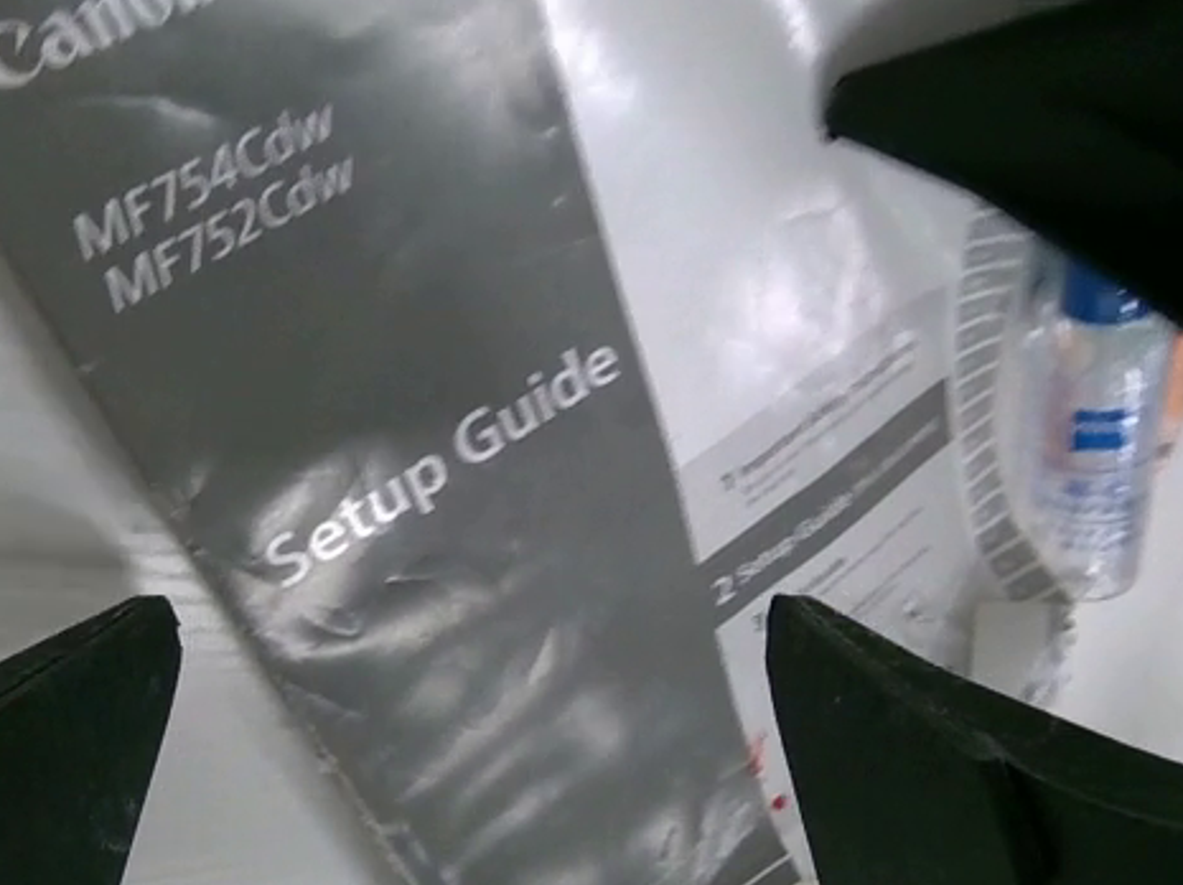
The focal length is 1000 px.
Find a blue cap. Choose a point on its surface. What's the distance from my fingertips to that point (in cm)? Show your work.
Where the fingertips would meet: at (464, 616), depth ≈ 14.9 cm
Blue cap: at (1097, 308), depth ≈ 25.7 cm
Ahead = object depth - fingertip depth = 25.7 - 14.9 = 10.8 cm
Right of the fingertips ≈ 16.1 cm
Down from the fingertips ≈ -6.8 cm
Distance = sqrt(ahead^2 + right^2 + down^2) = sqrt(10.8^2 + 16.1^2 + (-6.8)^2) = 20.5 cm
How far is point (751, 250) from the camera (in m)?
0.192
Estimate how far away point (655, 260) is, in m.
0.181
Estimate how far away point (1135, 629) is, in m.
0.397
